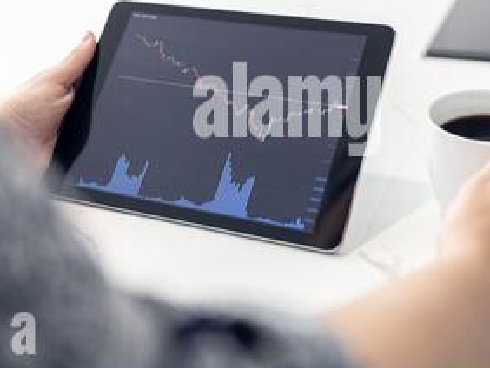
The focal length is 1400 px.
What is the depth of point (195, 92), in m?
1.006
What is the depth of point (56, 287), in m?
0.677
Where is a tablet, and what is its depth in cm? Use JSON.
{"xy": [225, 120], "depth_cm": 99.2}
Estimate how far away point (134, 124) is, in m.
1.007
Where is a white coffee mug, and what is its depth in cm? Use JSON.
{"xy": [478, 153], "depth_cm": 92.4}
